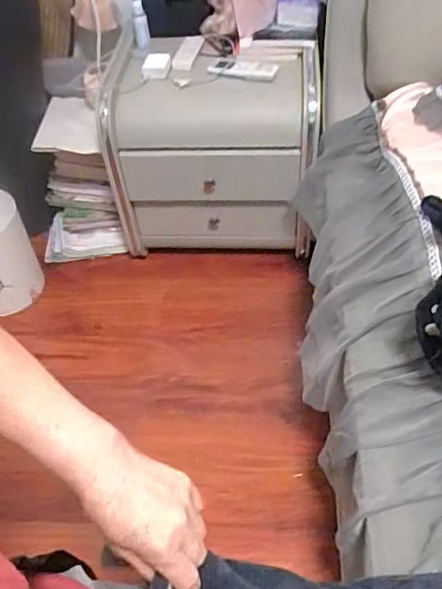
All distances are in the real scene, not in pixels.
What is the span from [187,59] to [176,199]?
319mm

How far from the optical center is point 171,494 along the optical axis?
17.13 inches

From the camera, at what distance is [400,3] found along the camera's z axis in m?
0.974

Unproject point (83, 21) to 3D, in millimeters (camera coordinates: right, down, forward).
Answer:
(-335, -665, 1307)

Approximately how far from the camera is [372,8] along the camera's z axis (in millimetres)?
1001

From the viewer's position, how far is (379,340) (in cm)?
78.9

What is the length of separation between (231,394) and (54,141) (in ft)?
2.295

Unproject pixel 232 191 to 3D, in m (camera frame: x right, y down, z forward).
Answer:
(0.025, -0.234, 1.212)

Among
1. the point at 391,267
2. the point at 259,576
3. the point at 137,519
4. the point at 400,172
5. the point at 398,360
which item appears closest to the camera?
the point at 137,519

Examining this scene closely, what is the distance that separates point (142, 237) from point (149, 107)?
351mm

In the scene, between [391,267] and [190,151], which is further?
[190,151]

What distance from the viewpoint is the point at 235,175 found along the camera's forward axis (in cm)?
117.4

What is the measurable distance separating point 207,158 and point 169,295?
0.378 m

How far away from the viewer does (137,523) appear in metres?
0.406

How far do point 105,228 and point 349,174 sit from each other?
691 mm

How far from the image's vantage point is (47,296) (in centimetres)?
139.9

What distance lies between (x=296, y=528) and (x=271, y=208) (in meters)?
0.680

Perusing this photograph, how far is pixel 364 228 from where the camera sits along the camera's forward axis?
3.007 feet

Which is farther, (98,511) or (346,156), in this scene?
(346,156)

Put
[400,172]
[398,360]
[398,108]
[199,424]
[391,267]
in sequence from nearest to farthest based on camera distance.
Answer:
[398,360] < [391,267] < [400,172] < [398,108] < [199,424]

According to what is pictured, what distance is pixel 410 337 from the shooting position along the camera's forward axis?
2.457ft

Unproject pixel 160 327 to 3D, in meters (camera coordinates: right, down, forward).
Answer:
(-0.148, 0.080, 1.308)

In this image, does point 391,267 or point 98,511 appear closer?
point 98,511
